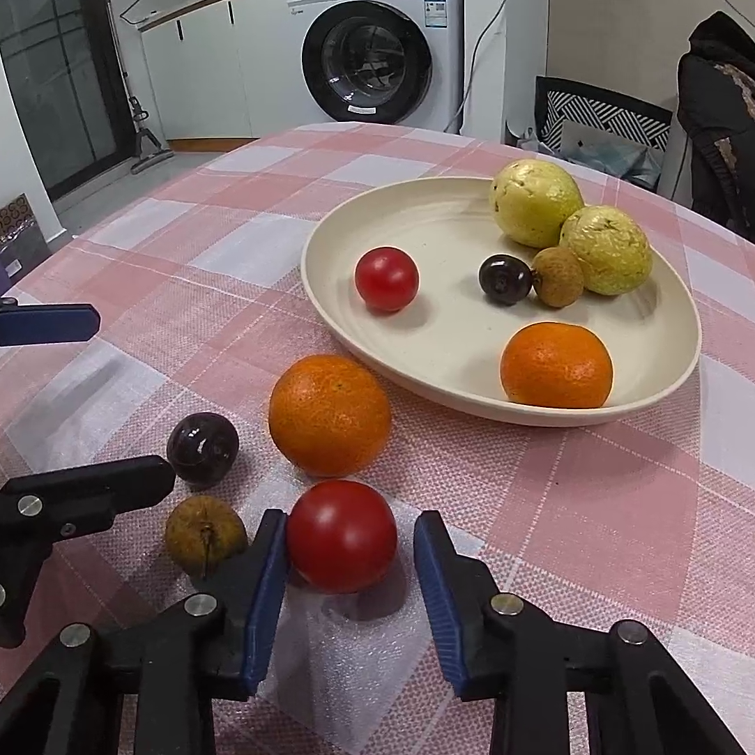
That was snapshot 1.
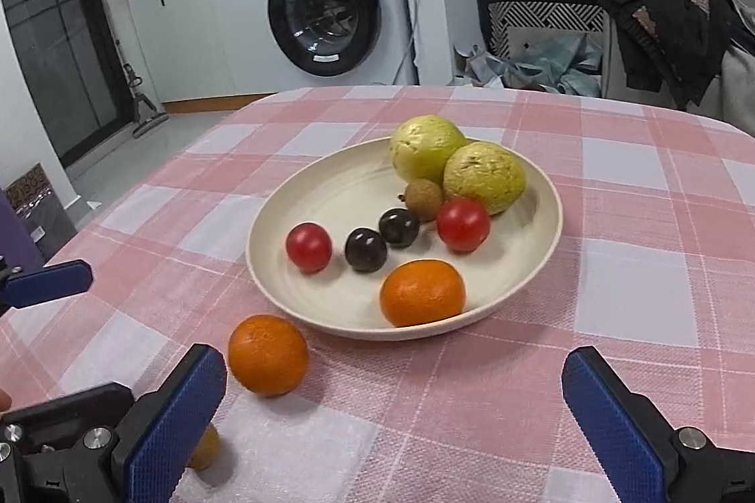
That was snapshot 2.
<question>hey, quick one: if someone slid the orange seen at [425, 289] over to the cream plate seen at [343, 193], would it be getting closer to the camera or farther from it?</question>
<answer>Farther.</answer>
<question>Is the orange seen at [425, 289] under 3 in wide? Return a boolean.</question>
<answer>True</answer>
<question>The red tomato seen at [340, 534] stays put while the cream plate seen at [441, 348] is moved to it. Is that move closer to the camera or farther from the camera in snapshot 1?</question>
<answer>Closer.</answer>
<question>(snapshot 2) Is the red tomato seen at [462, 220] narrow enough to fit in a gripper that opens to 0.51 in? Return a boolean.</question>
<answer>False</answer>
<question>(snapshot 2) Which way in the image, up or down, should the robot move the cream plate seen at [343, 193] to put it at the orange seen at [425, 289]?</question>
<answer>Down.</answer>
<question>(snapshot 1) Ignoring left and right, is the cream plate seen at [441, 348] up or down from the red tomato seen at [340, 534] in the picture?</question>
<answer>Up.</answer>
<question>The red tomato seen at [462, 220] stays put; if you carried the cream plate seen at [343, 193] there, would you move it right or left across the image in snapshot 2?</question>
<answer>Right.</answer>
